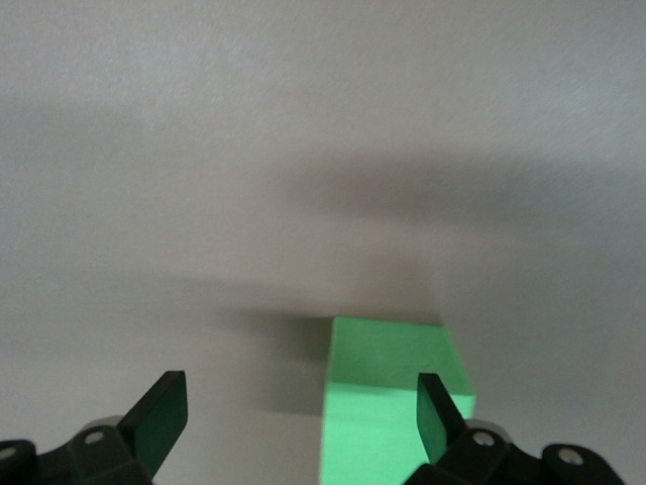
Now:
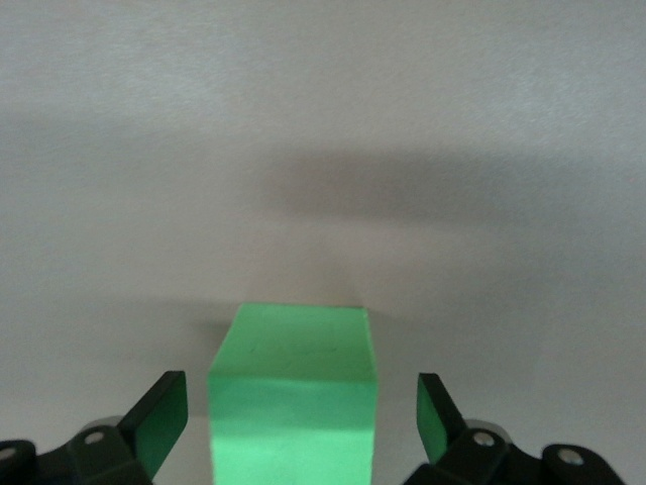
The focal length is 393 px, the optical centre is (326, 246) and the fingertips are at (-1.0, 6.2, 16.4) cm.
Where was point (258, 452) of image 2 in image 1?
[362, 450]
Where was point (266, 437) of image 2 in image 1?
[371, 436]
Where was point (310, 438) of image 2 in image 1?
[408, 439]
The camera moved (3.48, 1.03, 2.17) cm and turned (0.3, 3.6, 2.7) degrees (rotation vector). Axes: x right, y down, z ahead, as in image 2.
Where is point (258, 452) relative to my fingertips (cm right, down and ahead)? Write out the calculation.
In image 1: (362, 450)
Lens distortion: small
Without the rotation = (362, 450) rotated by (-0.3, -3.6, -2.7) degrees = (347, 450)
Disparity in x = 347 - 258 = 89 px
Pixels from centre = 347 - 326 = 21 px
Depth = (focal length * move right - pixels from centre * move ahead) / disparity = (393 * 3.48 - 21 * 2.17) / 89 = (1367.64 - 45.57) / 89 = 1322.07 / 89 = 14.9 cm
Right of the camera = (x - centre x) * depth / focal length = (258 - 326) * 14.9 / 393 = -2.6 cm
Down from the camera = (y - centre y) * depth / focal length = (452 - 246) * 14.9 / 393 = 7.8 cm
Offset = (right, down, depth) - fingertips = (-2.6, 7.8, 14.9) - (-1.0, 6.2, 16.4) = (-1.6, 1.6, -1.5) cm
Between the fingers? maybe
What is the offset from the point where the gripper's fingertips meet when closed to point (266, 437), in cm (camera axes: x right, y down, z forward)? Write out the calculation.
In image 1: (371, 436)
Lens distortion: small
Without the rotation = (371, 436) rotated by (-0.3, -3.6, -2.7) degrees = (355, 436)
Disparity in x = 355 - 266 = 89 px
Pixels from centre = 355 - 326 = 29 px
Depth = (focal length * move right - pixels from centre * move ahead) / disparity = (393 * 3.48 - 29 * 2.17) / 89 = (1367.64 - 62.93) / 89 = 1304.71 / 89 = 14.7 cm
Right of the camera = (x - centre x) * depth / focal length = (266 - 326) * 14.7 / 393 = -2.2 cm
Down from the camera = (y - centre y) * depth / focal length = (437 - 246) * 14.7 / 393 = 7.1 cm
Offset = (right, down, depth) - fingertips = (-2.2, 7.1, 14.7) - (-1.0, 6.2, 16.4) = (-1.2, 0.9, -1.7) cm
Between the fingers? yes
